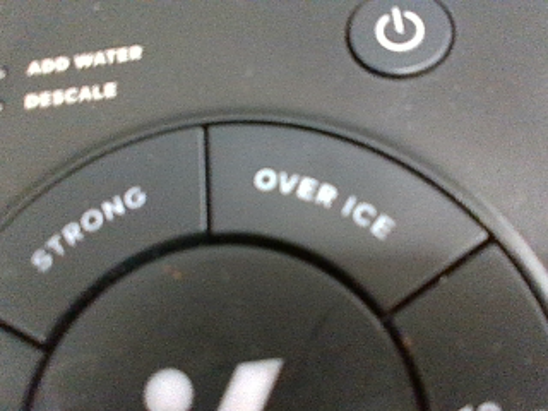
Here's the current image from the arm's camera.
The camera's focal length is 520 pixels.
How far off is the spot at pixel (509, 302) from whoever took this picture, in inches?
approx. 2.0 inches

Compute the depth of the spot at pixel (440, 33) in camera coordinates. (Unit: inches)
approx. 2.4 inches

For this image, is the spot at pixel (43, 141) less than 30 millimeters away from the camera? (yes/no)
no

